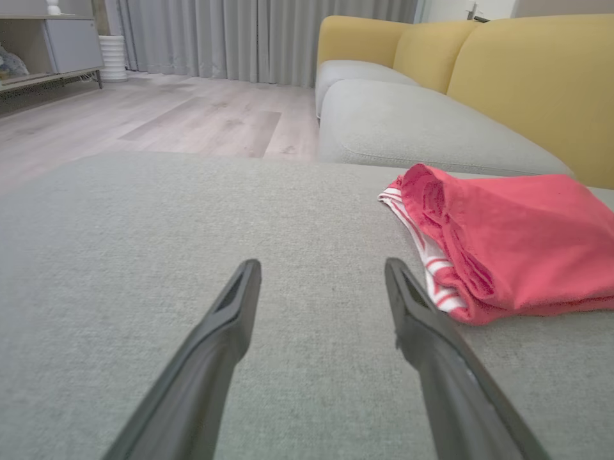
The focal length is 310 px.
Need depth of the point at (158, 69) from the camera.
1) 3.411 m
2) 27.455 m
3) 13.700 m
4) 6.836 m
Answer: 1
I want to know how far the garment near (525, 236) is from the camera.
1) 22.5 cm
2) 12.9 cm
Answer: 1
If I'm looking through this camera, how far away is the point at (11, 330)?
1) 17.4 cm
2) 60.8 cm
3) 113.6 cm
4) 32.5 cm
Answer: 1
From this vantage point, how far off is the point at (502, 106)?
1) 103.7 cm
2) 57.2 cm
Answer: 1
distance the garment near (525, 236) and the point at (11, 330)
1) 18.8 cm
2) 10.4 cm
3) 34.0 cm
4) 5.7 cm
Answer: 3
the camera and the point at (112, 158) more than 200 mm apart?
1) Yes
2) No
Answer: 1
